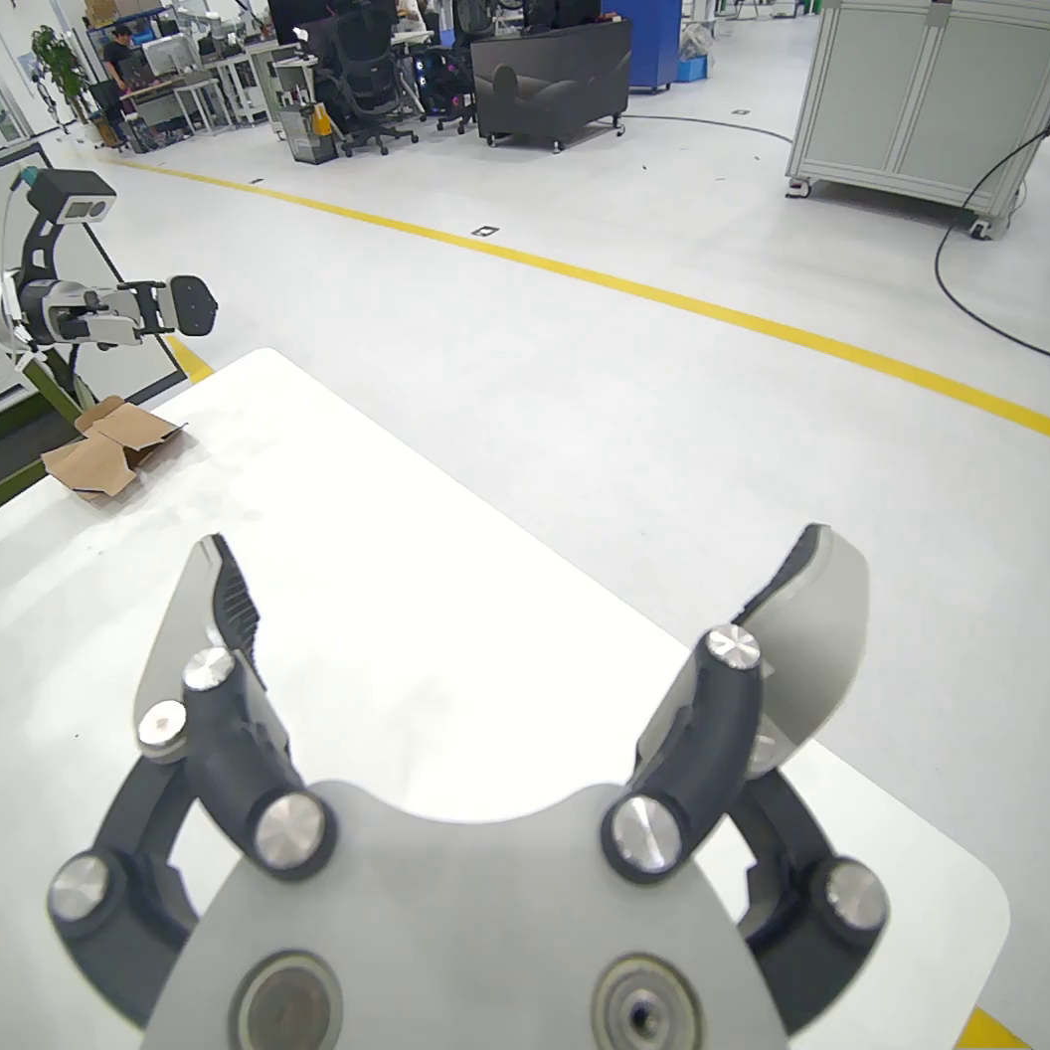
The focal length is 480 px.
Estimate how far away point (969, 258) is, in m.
1.881
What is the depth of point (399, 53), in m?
3.211
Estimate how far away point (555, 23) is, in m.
2.912
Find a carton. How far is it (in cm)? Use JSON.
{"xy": [119, 436], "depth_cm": 60.4}
